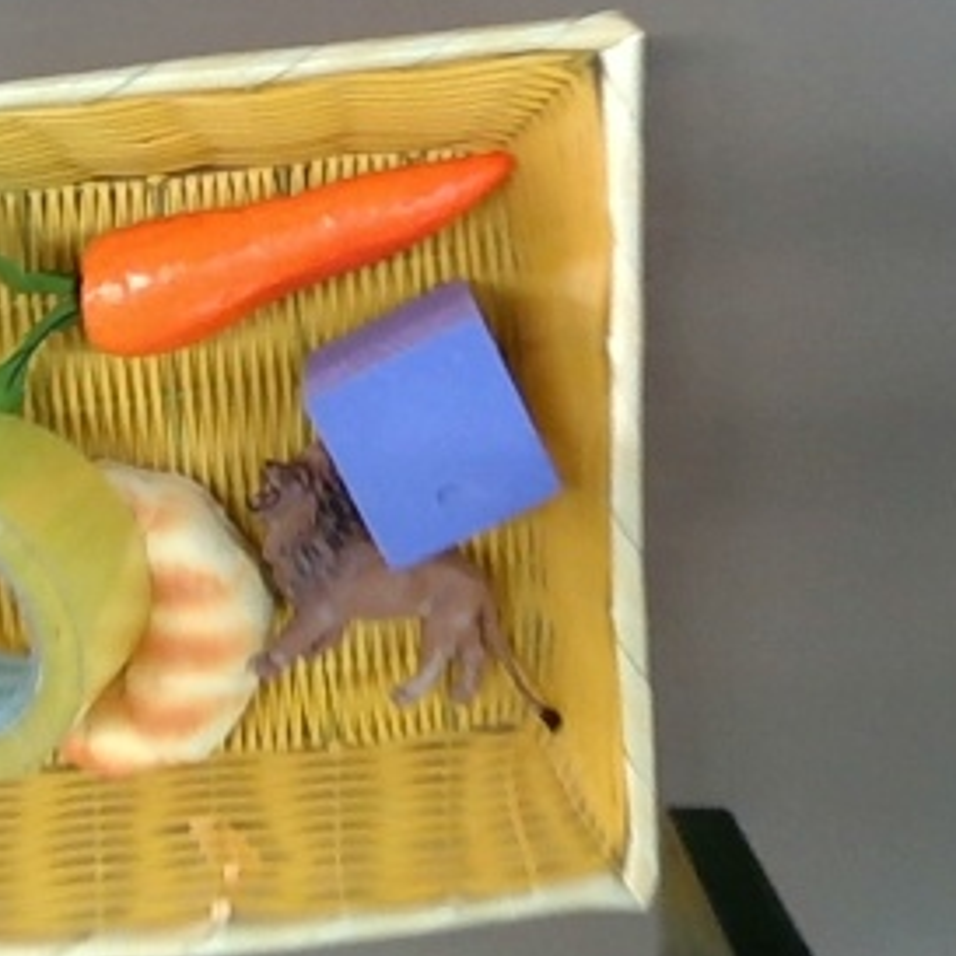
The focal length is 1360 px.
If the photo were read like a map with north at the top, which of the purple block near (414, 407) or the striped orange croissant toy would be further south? the striped orange croissant toy
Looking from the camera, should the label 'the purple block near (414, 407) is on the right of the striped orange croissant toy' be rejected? no
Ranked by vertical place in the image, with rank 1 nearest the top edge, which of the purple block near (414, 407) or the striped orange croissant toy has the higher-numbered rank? the striped orange croissant toy
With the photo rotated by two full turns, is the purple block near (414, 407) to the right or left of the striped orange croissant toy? right
